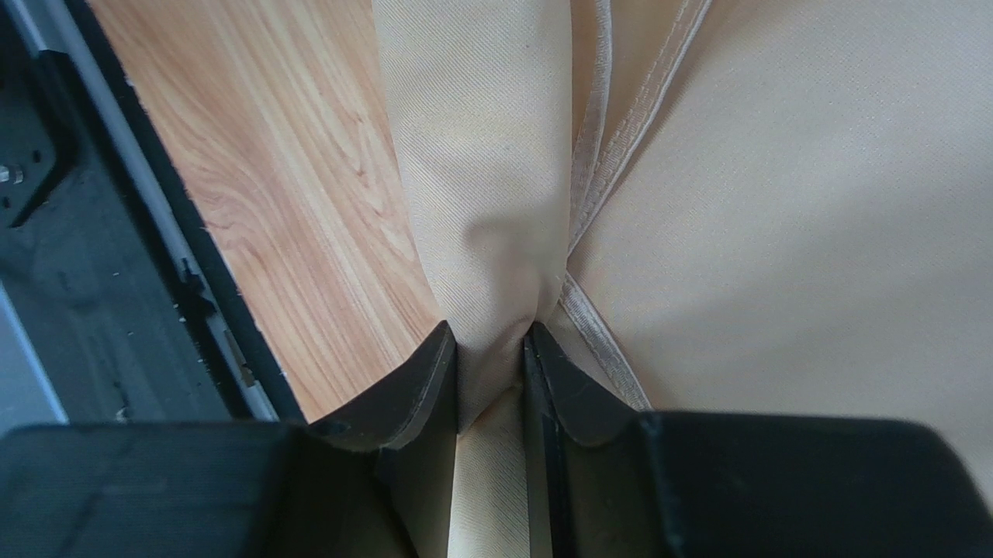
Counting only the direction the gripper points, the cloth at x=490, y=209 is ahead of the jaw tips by 11mm.
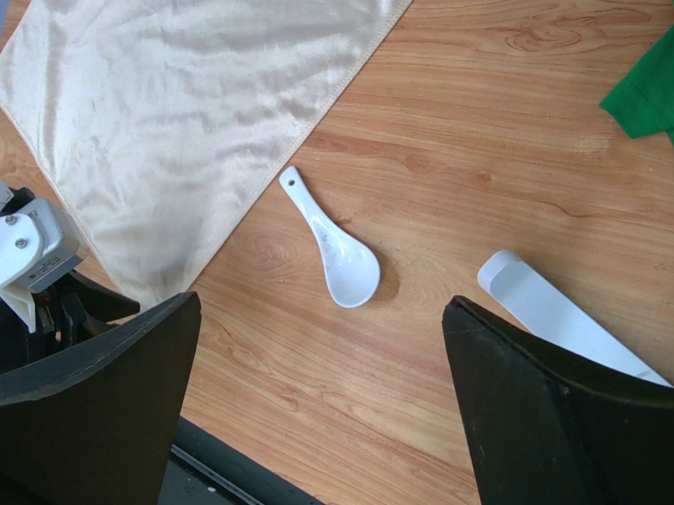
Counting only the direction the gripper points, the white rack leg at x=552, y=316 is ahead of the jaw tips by 55mm.
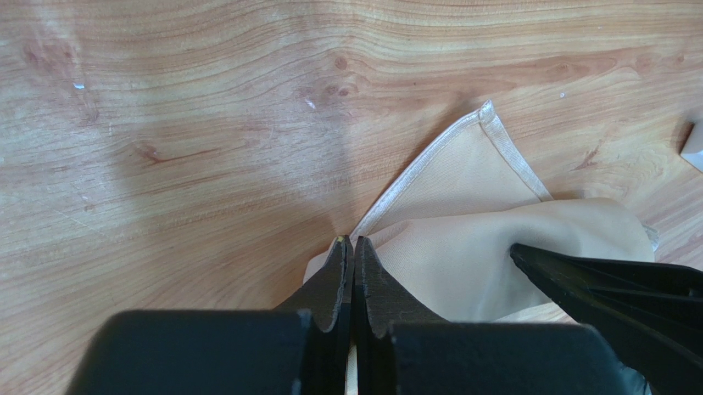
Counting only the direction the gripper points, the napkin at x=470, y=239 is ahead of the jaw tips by 22mm.
